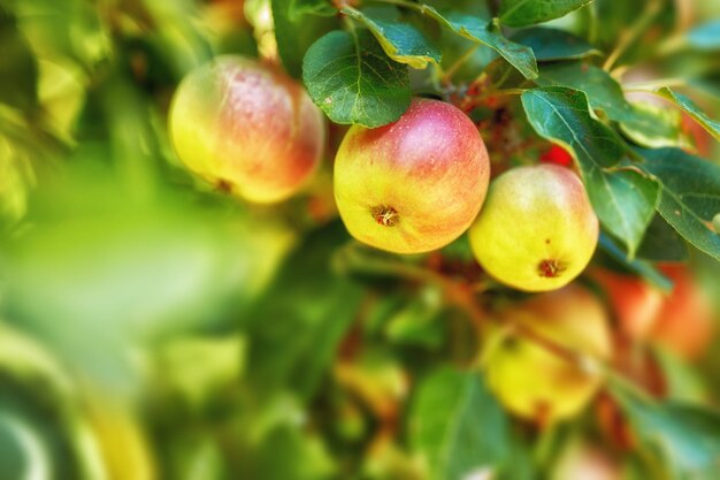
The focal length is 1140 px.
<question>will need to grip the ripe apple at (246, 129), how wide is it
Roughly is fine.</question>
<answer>65 mm.</answer>
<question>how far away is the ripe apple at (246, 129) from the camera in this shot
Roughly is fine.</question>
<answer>460 mm.</answer>
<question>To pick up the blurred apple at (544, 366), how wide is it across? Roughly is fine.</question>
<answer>70 mm.</answer>
